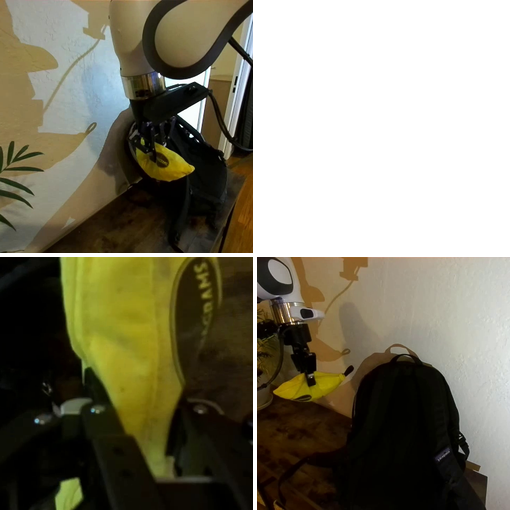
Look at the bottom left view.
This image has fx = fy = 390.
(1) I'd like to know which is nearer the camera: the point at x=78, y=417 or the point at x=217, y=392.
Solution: point at x=78, y=417
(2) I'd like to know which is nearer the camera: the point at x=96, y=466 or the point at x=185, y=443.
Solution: point at x=96, y=466
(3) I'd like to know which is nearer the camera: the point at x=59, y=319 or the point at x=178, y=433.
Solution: point at x=178, y=433
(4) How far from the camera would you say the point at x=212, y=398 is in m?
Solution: 0.467
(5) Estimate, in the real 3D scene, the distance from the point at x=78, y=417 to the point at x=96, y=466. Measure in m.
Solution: 0.037
